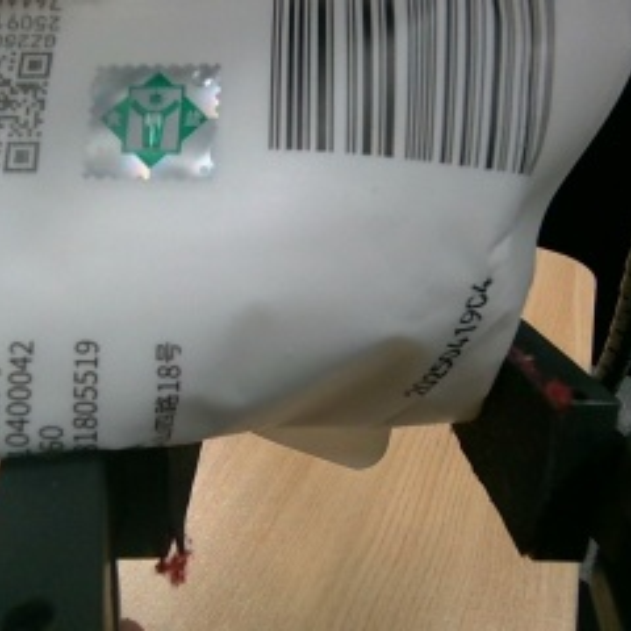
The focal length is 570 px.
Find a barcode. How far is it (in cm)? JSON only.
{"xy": [411, 80], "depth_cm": 5.7}
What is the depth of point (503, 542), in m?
0.19
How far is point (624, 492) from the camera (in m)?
0.07
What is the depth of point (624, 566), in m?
0.07
